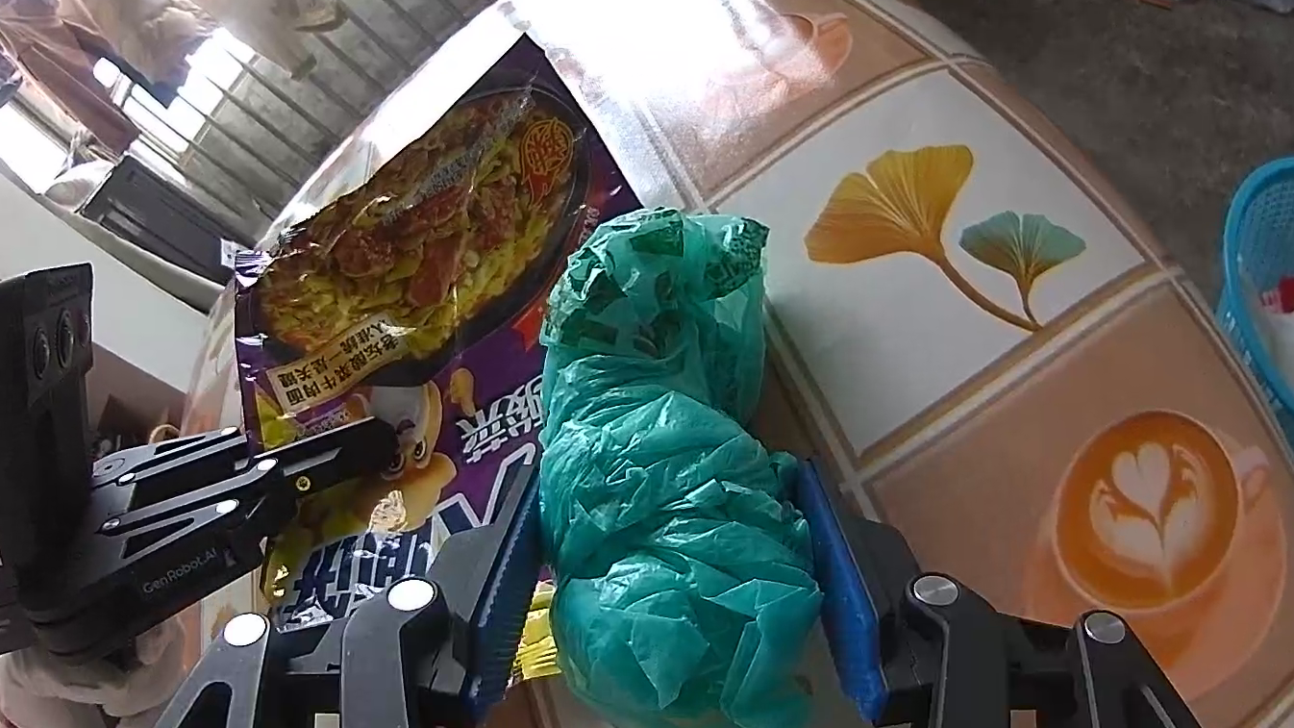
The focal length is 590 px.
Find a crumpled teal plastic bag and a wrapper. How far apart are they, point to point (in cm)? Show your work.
Crumpled teal plastic bag: at (674, 437), depth: about 9.6 cm
Wrapper: at (414, 254), depth: about 20.4 cm
Gap across the image: about 11.0 cm
Depth gap = 20.4 - 9.6 = 10.8 cm
Straight-line distance = sqrt(gap across the image^2 + depth gap^2) = sqrt(11.0^2 + 10.8^2) = 15.4 cm
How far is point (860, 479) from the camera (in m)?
0.119
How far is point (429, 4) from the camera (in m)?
1.855
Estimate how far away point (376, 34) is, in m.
1.847
